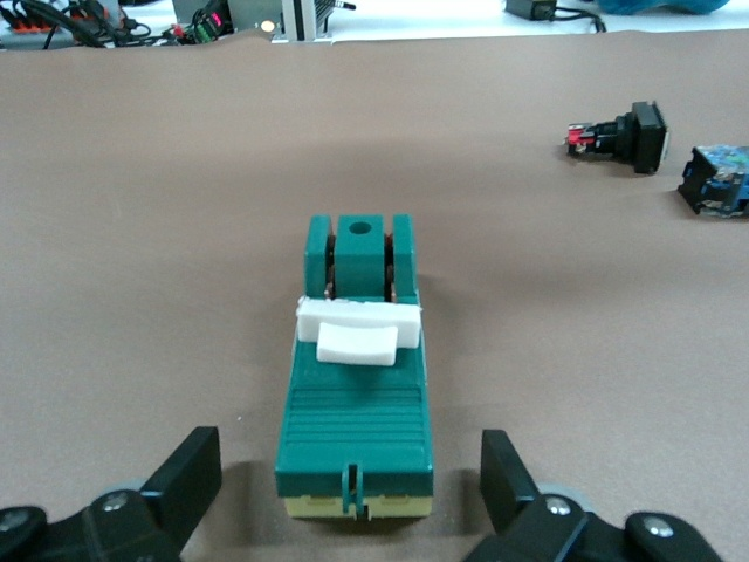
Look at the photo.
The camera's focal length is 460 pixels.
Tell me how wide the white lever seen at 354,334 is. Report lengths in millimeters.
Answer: 12 mm
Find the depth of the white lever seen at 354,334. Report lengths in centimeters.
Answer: 14.9 cm
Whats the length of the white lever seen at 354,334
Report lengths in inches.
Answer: 1.0 in
